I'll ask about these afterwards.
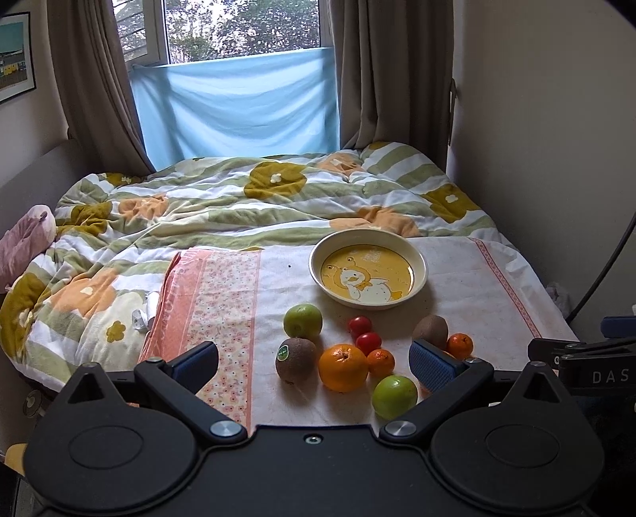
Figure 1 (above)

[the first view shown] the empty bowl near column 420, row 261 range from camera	494 millimeters
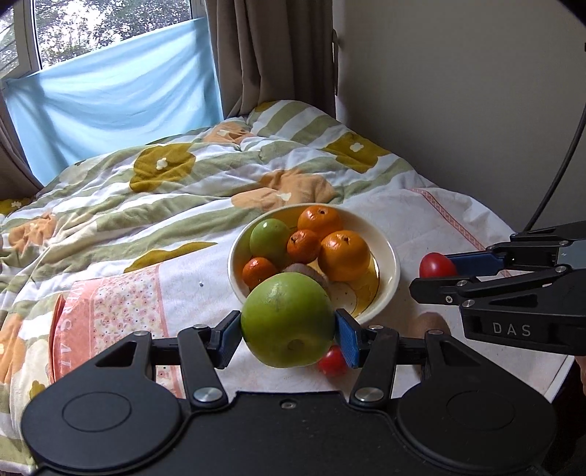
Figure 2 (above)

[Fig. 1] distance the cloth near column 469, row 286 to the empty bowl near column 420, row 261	105 millimeters
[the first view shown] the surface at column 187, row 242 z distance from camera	946 millimeters
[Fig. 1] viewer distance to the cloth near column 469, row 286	482 millimeters
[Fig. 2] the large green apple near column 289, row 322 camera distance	123 millimeters
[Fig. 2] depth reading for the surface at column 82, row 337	272 millimeters
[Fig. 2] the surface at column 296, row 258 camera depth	299 millimeters
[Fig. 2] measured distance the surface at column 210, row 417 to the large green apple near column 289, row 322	71 millimeters
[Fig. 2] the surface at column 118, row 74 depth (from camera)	945 millimeters
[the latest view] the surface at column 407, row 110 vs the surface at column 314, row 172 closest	the surface at column 314, row 172
